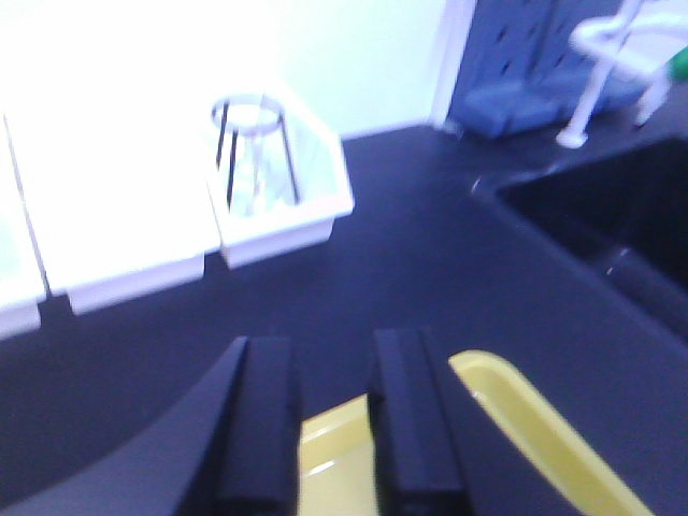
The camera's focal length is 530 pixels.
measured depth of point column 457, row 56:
0.843 m.
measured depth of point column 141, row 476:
0.068 m.
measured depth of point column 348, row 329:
0.532 m.
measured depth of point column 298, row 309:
0.547 m.
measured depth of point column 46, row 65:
0.566 m.
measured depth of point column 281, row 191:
0.668 m.
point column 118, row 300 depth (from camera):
0.529 m.
